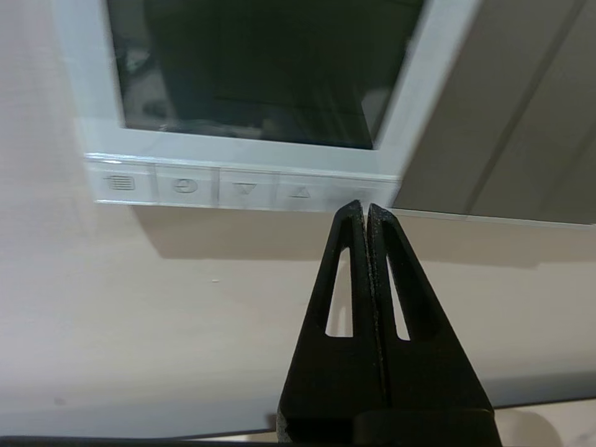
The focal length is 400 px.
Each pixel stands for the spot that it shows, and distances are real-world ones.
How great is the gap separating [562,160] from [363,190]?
0.068 m

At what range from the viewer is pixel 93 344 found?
201 mm

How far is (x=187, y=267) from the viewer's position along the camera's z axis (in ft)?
0.549

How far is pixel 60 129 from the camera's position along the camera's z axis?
120 millimetres

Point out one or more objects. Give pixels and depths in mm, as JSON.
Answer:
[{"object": "panel", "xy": [257, 149], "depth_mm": 111}]

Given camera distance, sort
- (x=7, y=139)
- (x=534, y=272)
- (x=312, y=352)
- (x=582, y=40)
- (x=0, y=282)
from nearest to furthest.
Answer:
(x=312, y=352)
(x=582, y=40)
(x=7, y=139)
(x=0, y=282)
(x=534, y=272)

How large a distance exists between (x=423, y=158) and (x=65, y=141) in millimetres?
106

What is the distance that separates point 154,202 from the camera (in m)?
0.120

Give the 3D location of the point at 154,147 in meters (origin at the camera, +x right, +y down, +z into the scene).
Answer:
(-0.037, -0.020, 0.108)

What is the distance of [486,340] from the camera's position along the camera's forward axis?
24.4cm

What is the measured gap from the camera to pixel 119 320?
18.9cm

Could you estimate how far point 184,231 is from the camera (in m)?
0.153

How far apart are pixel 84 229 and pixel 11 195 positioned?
23 millimetres

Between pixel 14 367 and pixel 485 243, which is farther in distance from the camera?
pixel 14 367

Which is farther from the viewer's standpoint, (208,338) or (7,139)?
(208,338)

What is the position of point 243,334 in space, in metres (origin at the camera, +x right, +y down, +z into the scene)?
(-0.027, 0.057, 0.208)

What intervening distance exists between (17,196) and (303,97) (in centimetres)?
10.0

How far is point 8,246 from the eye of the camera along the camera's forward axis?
15.1 cm
